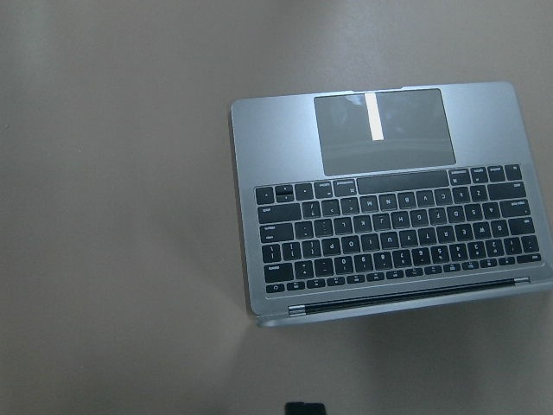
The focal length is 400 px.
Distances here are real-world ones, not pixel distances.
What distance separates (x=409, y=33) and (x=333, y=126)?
0.15 metres

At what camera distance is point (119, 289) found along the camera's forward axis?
36.7cm

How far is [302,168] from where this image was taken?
1.292 feet

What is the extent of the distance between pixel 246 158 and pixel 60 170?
0.18m

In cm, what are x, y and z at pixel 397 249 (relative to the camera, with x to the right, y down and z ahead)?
(11.5, 3.8, 38.6)

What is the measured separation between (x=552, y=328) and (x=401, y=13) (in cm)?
36.5

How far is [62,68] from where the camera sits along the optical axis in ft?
1.33

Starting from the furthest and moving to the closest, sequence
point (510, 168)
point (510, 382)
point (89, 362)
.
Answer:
point (510, 168) > point (510, 382) > point (89, 362)

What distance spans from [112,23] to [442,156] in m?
0.37

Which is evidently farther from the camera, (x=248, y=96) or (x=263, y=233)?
(x=248, y=96)

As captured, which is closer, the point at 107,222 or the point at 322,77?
the point at 107,222

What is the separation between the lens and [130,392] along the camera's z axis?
35.0 centimetres

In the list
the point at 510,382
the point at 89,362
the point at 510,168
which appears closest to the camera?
the point at 89,362

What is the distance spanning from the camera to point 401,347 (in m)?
0.38

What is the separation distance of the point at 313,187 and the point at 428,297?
151 mm

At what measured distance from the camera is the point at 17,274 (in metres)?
0.36

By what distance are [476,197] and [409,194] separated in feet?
0.23

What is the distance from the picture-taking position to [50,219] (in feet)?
1.23

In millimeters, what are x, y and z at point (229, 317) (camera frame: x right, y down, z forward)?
(-44, 99, 369)

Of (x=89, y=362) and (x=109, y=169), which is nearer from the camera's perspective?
(x=89, y=362)

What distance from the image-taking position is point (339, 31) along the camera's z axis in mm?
438

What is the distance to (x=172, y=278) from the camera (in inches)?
14.65

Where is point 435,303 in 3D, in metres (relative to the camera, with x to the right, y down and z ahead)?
(0.149, 0.089, 0.379)
